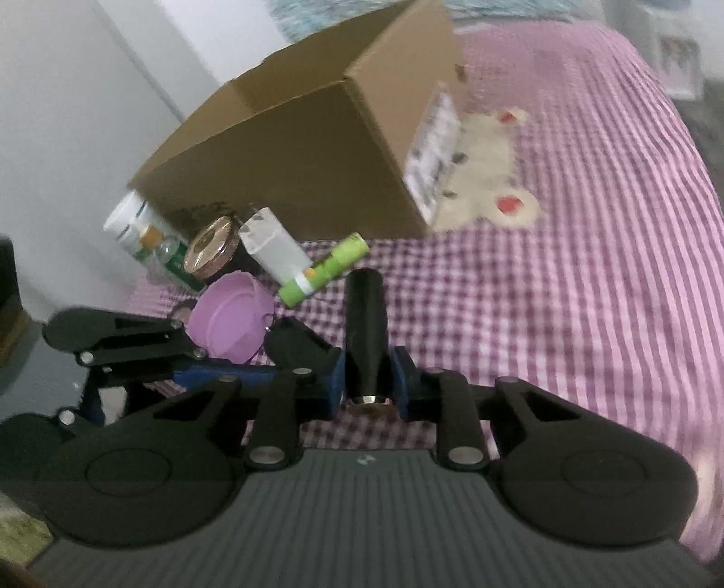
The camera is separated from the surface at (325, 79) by 0.356 m.
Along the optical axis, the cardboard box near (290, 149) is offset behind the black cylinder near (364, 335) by 0.049 m.
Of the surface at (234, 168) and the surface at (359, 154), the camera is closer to the surface at (359, 154).
